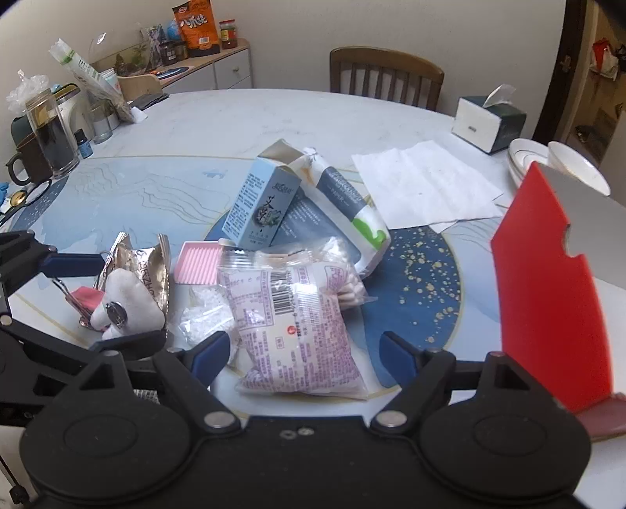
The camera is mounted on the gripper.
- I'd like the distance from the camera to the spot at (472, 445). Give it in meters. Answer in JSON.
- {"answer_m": 0.043}
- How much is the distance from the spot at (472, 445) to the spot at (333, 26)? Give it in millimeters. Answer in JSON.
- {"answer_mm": 1268}
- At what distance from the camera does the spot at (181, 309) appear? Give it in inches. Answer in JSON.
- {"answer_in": 8.9}
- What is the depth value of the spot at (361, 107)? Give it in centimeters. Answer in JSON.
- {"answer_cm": 48.6}
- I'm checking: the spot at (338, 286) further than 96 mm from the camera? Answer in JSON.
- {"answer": true}
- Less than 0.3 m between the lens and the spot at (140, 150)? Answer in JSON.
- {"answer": false}
